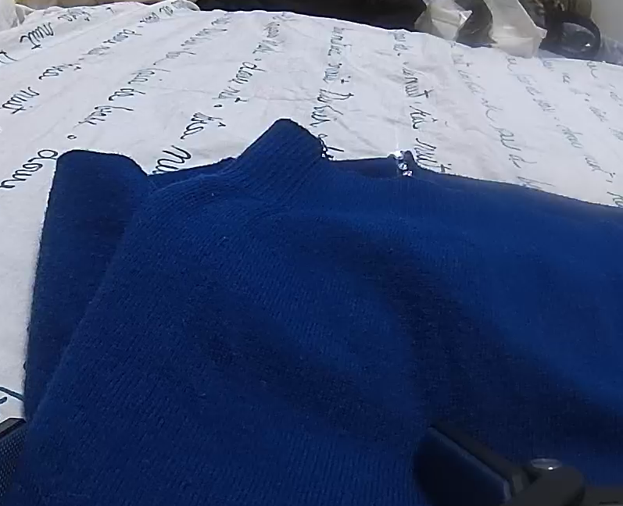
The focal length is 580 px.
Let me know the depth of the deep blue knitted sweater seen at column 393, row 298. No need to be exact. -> 7 inches
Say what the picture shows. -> The picture shows a blue knitted garment spread on a white cloth covered in script lettering, with parts of a black gripper at the bottom edge.
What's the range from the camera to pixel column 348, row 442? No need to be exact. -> 6 inches
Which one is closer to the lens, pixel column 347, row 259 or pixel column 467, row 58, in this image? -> Pixel column 347, row 259
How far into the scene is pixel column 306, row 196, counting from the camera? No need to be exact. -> 10 inches
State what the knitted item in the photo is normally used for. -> Wearing to keep warm.
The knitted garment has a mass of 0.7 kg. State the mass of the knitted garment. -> The knitted garment has a mass of 0.7 kg.
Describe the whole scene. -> A blue knitted garment lies on a white cloth printed with dark handwriting-style lettering. Black gripper parts show along the bottom edge. Some pale and dark items are partly visible in the background at the top.
